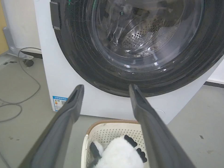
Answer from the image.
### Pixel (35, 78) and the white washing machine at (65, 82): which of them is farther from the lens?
Pixel (35, 78)

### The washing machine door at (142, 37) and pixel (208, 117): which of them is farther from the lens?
Pixel (208, 117)

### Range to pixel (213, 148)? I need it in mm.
599 mm

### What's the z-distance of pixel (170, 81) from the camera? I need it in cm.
40.5 cm

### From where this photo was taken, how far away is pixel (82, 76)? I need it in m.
0.384 m

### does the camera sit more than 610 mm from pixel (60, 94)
No

